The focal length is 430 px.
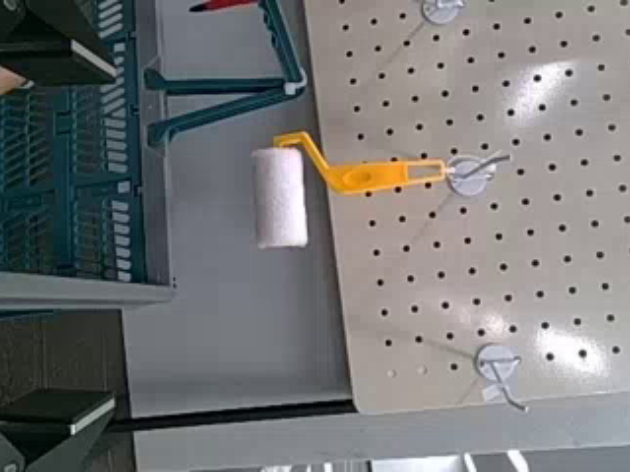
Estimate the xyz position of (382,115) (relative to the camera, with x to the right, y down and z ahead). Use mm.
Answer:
(67, -119, 418)

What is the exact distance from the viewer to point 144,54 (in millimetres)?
336

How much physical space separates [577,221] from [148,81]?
1.276 feet

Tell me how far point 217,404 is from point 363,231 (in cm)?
25.0

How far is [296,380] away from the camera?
17.87 inches

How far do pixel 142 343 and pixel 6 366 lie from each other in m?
0.151

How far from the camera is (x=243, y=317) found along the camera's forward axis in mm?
467

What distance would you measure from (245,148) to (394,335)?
257 mm

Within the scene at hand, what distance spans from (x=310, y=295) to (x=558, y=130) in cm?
29.1

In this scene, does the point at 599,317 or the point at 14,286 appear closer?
the point at 14,286

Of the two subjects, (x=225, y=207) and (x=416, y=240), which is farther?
(x=225, y=207)

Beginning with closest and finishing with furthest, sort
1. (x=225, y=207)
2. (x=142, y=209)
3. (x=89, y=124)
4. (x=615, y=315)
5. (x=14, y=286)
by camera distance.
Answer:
(x=14, y=286), (x=142, y=209), (x=89, y=124), (x=615, y=315), (x=225, y=207)

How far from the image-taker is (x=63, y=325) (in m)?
0.413

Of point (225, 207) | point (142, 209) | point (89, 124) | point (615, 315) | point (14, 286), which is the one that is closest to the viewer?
point (14, 286)

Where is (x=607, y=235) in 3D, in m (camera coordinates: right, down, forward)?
(0.267, -0.001, 0.381)

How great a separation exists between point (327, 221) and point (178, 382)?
24.6cm

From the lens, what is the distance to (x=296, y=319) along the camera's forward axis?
1.502ft

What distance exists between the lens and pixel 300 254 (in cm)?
46.1

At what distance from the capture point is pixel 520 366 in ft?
1.259

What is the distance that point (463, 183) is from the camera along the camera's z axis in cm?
39.9

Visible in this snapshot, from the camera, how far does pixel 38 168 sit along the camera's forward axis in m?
0.339

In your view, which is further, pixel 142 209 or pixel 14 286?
pixel 142 209

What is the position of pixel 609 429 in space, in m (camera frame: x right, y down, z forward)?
(0.281, 0.186, 0.397)
